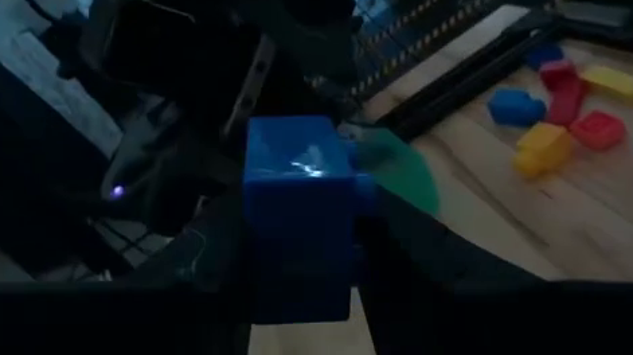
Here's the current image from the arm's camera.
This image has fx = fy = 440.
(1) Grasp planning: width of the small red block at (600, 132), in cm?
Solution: The small red block at (600, 132): about 3.6cm.
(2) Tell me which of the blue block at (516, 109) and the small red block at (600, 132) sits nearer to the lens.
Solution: Closer: the small red block
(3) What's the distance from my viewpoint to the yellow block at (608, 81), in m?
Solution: Looks like 0.473m.
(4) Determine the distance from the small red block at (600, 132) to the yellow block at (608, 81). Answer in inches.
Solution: Best guess: 3.5in.
